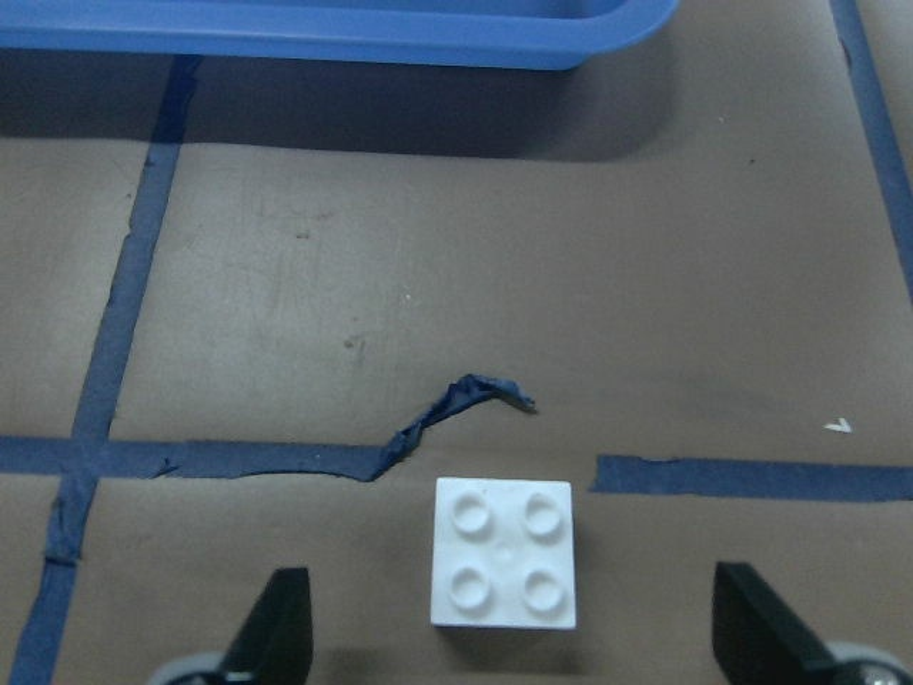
Looking at this wrist-camera photo, should the end effector go up or down to be pointed right at the large shallow blue plastic tray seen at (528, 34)? Reply in plain English.
Answer:
Going by the hand-eye camera, the hand must shift toward the large shallow blue plastic tray up.
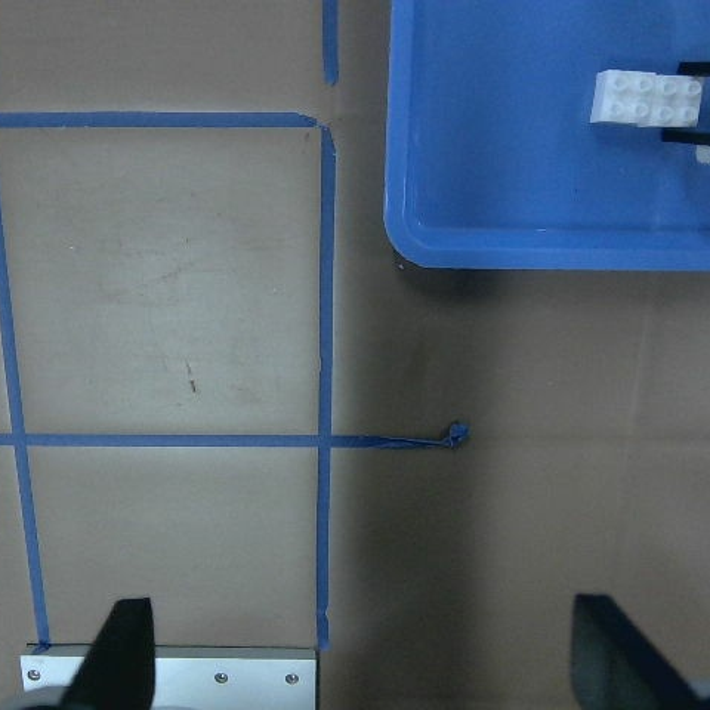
Looking at this wrist-camera photo, should the end effector go up or down to be pointed right at the large shallow blue plastic tray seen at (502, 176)? Reply in plain English.
Answer:
Going by the hand-eye camera, the hand must shift toward the large shallow blue plastic tray up.
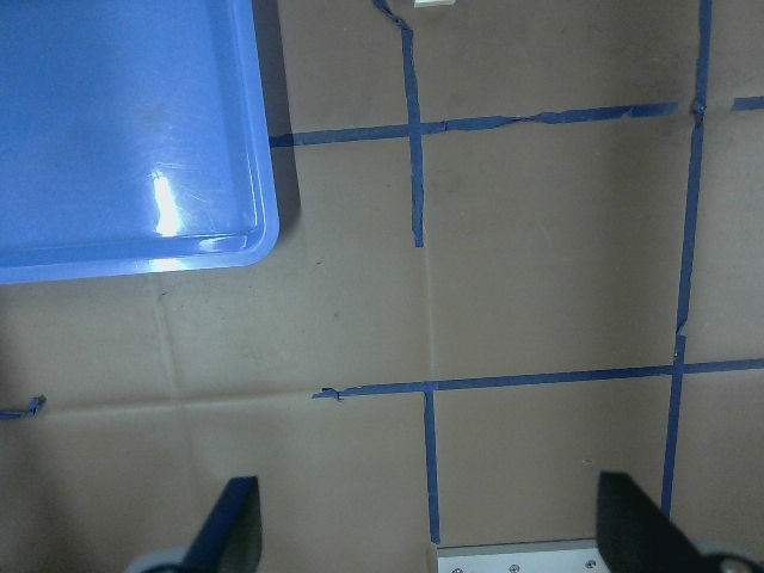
Looking at this wrist-camera photo, should the end effector go up or down to be pointed right at the large shallow blue plastic tray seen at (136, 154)? Reply in plain English.
Answer:
Going by the hand-eye camera, the hand must shift toward the large shallow blue plastic tray up.
